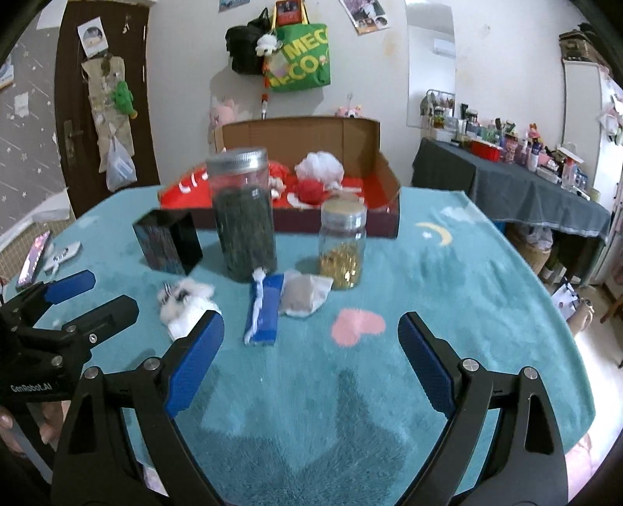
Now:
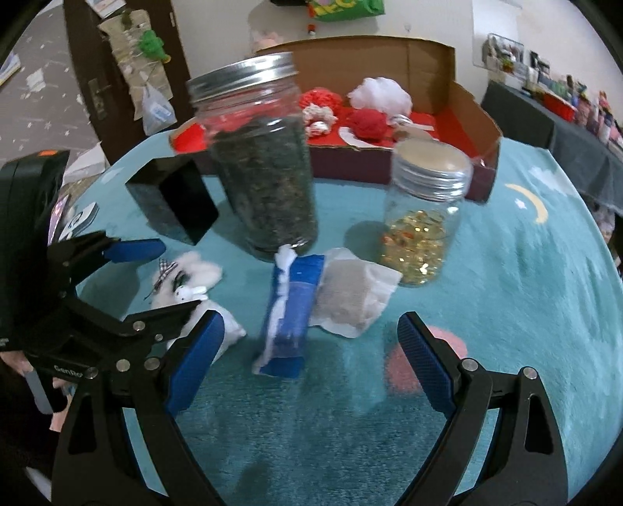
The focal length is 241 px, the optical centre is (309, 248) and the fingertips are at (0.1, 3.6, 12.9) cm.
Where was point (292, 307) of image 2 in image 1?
[267, 301]
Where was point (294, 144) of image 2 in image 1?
[265, 205]
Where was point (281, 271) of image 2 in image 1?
[257, 282]
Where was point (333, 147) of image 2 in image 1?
[285, 208]
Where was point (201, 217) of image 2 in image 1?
[191, 256]
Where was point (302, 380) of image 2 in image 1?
[278, 345]
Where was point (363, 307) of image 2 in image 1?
[311, 300]
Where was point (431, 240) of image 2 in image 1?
[350, 259]
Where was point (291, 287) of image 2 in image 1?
[265, 291]
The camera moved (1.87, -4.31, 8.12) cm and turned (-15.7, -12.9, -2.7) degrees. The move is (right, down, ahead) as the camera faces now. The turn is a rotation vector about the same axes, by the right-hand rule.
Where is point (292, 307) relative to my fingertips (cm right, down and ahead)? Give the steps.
Same point in image 1: (267, 301)
Lens distortion: small
Corrected for the turn = (267, 301) rotated by (15.7, 12.9, 2.7) degrees = (321, 233)
Shift in y = 233 − 307 = -74 px
Pixels from centre = 233 − 248 = -15 px
Depth = (focal length × move down − pixels from centre × move ahead) ÷ shift = (241 × (-4.31) − (-15) × 8.12) ÷ (-74) = (-1038.71 − (-121.8)) ÷ (-74) = -916.91 ÷ (-74) = 12.4 cm
Right of the camera = (x − centre x) × depth ÷ focal length = (292 − 309) × 12.4 ÷ 241 = -0.9 cm
Down from the camera = (y − centre y) × depth ÷ focal length = (307 − 248) × 12.4 ÷ 241 = 3.0 cm
Offset = (right, down, depth) − fingertips = (-0.9, 3.0, 12.4) − (0.1, 3.6, 12.9) = (-1.0, -0.6, -0.5) cm
Between the fingers? yes
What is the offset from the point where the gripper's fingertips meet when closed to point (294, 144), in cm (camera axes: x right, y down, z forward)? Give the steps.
Same point in image 1: (265, 205)
Lens distortion: small
Corrected for the turn = (265, 205) rotated by (15.7, 12.9, 2.7) degrees = (322, 132)
Shift in x = 322 − 294 = 28 px
Pixels from centre = 322 − 309 = 13 px
Depth = (focal length × move right − pixels from centre × move ahead) ÷ shift = (241 × 1.87 − 13 × 8.12) ÷ 28 = (450.67 − 105.56) ÷ 28 = 345.11 ÷ 28 = 12.3 cm
Right of the camera ≈ -0.8 cm
Down from the camera ≈ -5.7 cm
Offset = (right, down, depth) − fingertips = (-0.8, -5.7, 12.3) − (0.1, 3.6, 12.9) = (-0.9, -9.3, -0.6) cm
Between the fingers? no
